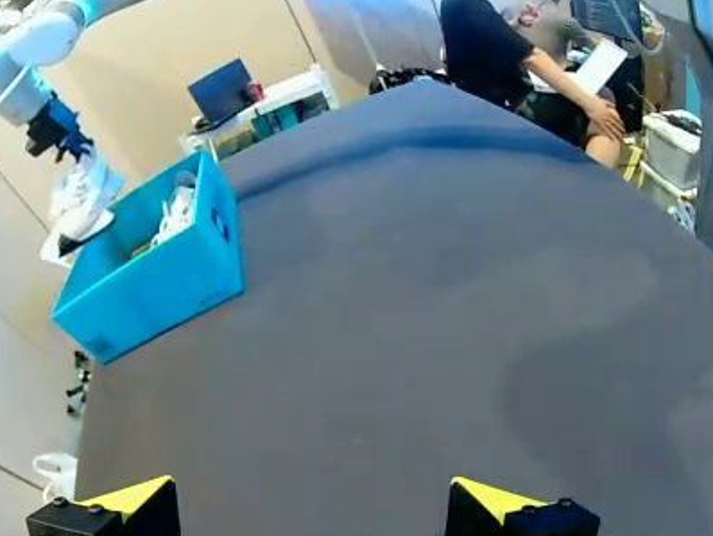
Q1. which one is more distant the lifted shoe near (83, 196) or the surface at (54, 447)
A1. I'd go with the surface at (54, 447).

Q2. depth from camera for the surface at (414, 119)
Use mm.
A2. Roughly 852mm from the viewpoint.

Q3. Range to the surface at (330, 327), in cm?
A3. Approximately 45cm.

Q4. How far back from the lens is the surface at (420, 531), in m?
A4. The camera is 0.26m from the surface at (420, 531).

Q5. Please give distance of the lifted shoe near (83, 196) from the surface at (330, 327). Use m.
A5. approx 0.49m

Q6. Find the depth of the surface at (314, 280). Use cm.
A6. The camera is 53cm from the surface at (314, 280).

